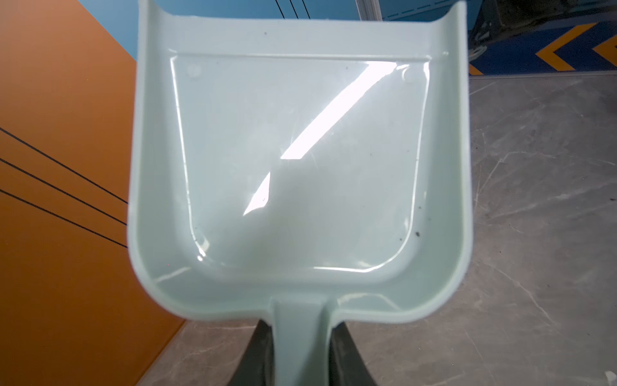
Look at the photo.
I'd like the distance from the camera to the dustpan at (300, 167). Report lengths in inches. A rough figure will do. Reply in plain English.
From the lens, the dustpan at (300, 167) is about 4 inches away.
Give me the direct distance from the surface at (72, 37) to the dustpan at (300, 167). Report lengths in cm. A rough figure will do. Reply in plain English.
As the crow flies, the surface at (72, 37) to the dustpan at (300, 167) is 47 centimetres.
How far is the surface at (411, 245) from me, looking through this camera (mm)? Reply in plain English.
From the viewpoint of this photo, the surface at (411, 245) is 96 millimetres away.
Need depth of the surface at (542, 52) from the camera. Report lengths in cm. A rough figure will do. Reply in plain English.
The surface at (542, 52) sits 50 centimetres from the camera.
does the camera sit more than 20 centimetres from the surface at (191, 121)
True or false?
false
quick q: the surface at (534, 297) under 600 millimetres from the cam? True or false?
true
